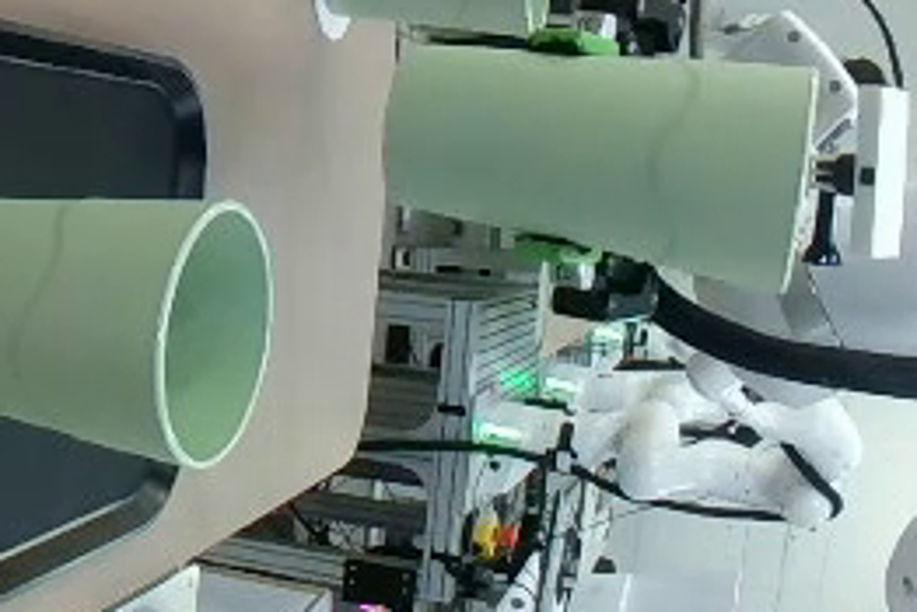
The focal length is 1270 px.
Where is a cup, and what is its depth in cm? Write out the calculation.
Location: (103, 323)
Opposite edges: (29, 422), (32, 202)
Apparent size = sqrt((32 - 29)^2 + (422 - 202)^2) = 220 px
True size ≈ 7.1 cm
Distance from the camera = focal length * true size / apparent size = 1270 * 7.1 / 220 = 41.0 cm
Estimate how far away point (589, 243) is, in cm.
47.6
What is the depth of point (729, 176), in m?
0.43
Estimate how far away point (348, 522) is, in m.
2.87
